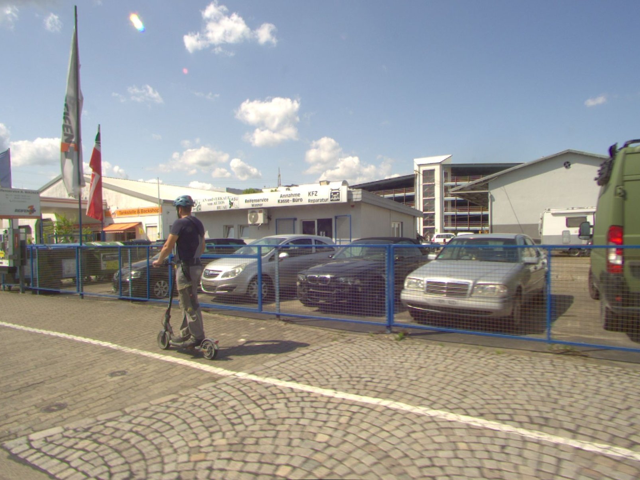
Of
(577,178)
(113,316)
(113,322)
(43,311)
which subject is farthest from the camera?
(577,178)

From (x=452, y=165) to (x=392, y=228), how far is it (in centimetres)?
6231

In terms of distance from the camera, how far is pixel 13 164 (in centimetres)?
2053

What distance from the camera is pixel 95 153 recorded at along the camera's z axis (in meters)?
16.3

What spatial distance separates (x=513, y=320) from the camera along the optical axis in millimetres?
5576

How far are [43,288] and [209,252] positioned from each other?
329 inches

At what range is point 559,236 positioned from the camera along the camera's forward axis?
75.5 ft

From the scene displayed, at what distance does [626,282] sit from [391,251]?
115 inches

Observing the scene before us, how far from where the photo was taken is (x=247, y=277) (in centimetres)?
846

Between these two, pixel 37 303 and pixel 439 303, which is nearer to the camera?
pixel 439 303

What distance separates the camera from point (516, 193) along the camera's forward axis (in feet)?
100

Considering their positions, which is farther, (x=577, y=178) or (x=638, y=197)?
(x=577, y=178)

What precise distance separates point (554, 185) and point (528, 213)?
253 cm

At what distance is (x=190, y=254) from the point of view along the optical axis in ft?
15.7

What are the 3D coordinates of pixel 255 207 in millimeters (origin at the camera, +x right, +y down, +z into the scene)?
(-2944, -1398, 17941)

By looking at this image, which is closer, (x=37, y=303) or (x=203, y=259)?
(x=203, y=259)

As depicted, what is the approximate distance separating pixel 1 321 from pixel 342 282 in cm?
633

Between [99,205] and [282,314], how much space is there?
42.0 feet

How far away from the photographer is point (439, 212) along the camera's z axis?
76.9 m

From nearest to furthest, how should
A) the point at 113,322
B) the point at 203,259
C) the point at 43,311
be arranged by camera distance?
1. the point at 203,259
2. the point at 113,322
3. the point at 43,311

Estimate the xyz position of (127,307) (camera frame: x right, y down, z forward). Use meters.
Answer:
(-3.99, 1.34, 8.09)

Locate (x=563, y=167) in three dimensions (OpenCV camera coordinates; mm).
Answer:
(17954, -5123, 29003)

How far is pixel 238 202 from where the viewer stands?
726 inches
